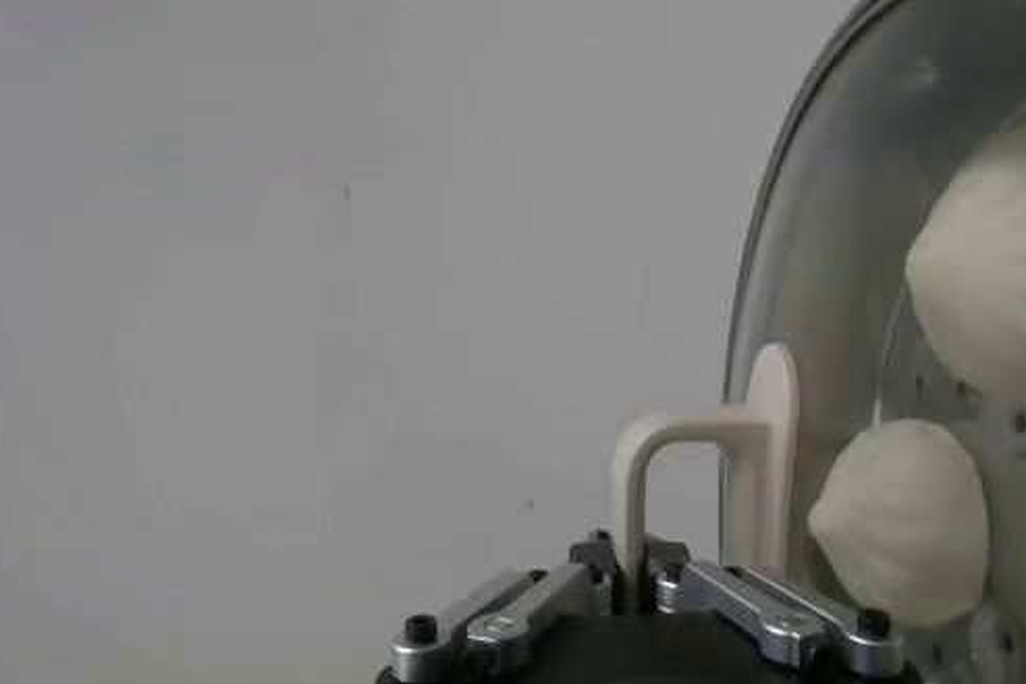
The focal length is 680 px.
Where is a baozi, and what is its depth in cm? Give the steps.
Location: (900, 524)
Opposite edges: (856, 436), (961, 611)
Span in pixels = √((961 - 856)² + (611 - 436)²) = 204 px
Real span ≈ 7.2 cm
Depth = focal length · real span / span in pixels = 680 · 7.2 / 204 = 24.0 cm
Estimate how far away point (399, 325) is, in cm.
50.5
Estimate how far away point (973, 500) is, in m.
0.237
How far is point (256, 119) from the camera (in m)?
0.490
